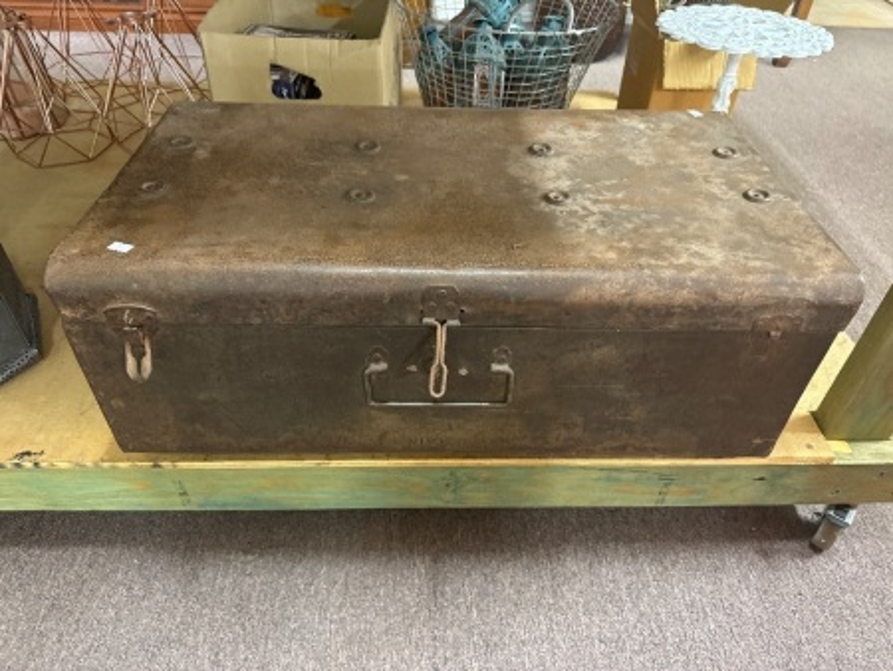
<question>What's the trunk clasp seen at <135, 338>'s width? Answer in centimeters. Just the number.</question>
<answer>3.4</answer>
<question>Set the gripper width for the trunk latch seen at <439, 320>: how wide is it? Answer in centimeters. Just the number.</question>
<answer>3.0</answer>
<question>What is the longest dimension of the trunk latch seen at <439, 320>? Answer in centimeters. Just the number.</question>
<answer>10.5</answer>
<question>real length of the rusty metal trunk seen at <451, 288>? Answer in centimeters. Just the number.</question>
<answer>80.9</answer>
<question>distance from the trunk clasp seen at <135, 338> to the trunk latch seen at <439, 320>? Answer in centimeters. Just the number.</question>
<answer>29.0</answer>
